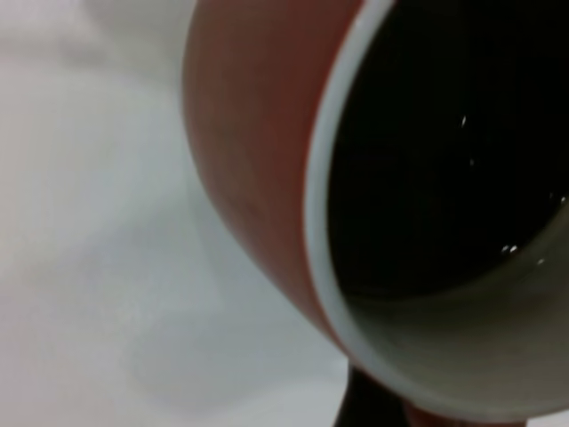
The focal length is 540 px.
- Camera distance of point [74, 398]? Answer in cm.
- 17 centimeters
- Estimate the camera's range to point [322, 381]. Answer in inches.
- 8 inches
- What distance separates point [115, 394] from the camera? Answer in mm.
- 174 millimeters
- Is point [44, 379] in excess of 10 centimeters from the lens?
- yes
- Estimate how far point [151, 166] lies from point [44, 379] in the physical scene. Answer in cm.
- 7 centimeters
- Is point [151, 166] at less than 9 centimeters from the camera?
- no
